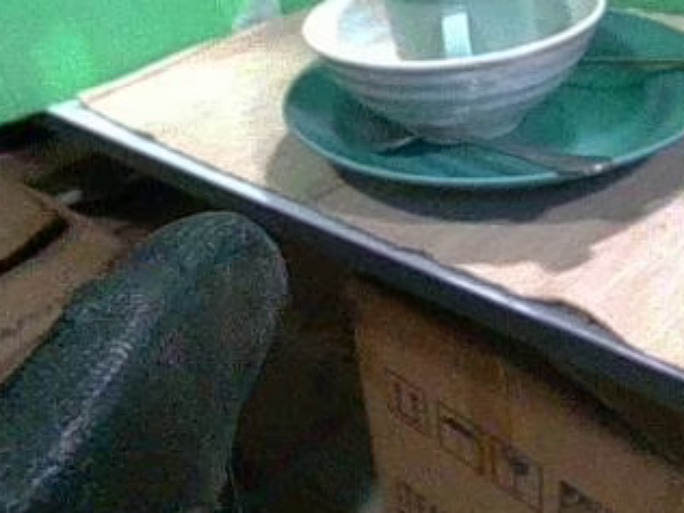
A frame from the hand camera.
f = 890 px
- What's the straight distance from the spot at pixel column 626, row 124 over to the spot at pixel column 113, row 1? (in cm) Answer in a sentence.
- My estimate is 34.7 cm.
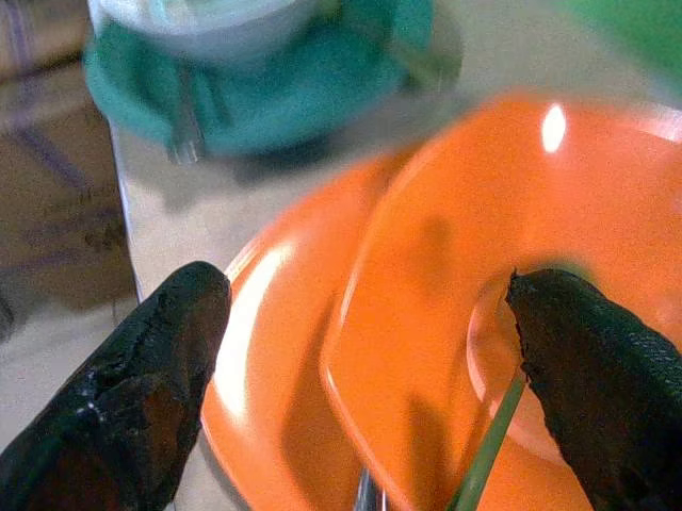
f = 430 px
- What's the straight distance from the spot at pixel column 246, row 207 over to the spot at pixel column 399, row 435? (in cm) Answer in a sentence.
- My estimate is 15.2 cm.
